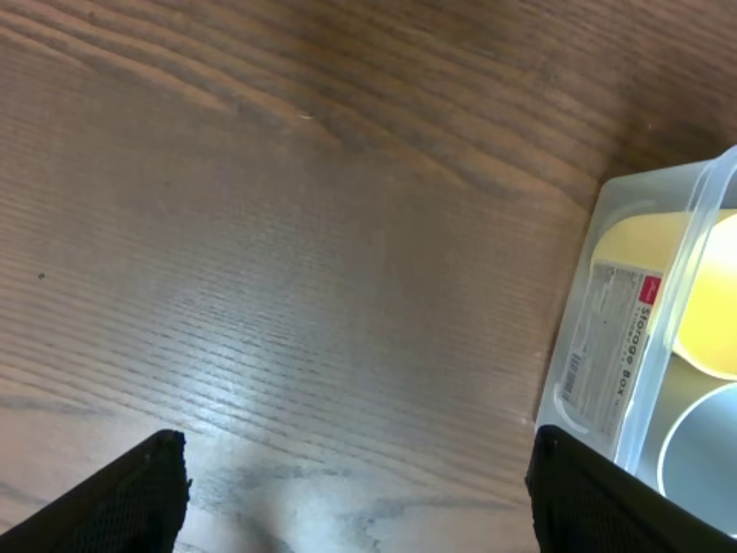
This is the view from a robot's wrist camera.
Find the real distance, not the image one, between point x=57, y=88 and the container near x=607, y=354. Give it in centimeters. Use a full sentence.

The distance from point x=57, y=88 to the container near x=607, y=354 is 30.7 cm.

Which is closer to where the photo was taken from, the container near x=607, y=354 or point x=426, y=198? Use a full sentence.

Comparing the container near x=607, y=354 with point x=426, y=198, the nearer to the camera is the container near x=607, y=354.

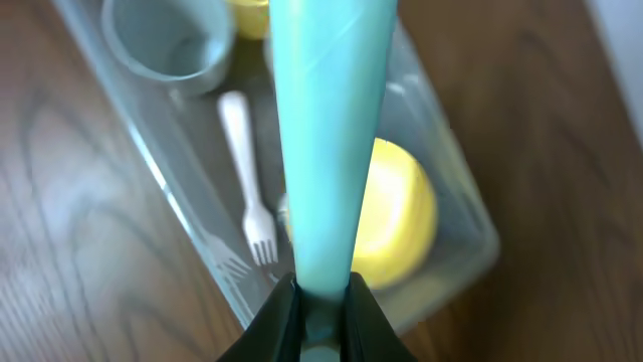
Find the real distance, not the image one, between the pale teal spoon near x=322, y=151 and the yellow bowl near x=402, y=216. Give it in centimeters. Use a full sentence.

The distance from the pale teal spoon near x=322, y=151 to the yellow bowl near x=402, y=216 is 21.5 cm.

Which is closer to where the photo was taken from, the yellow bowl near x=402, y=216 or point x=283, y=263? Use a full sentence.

Comparing the yellow bowl near x=402, y=216 with point x=283, y=263, the nearer to the camera is the yellow bowl near x=402, y=216.

